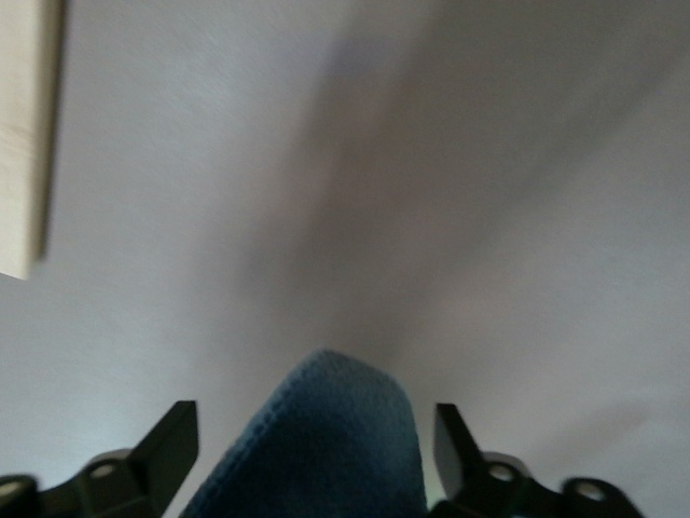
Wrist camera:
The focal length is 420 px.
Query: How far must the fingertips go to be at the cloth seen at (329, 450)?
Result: 1.6 cm
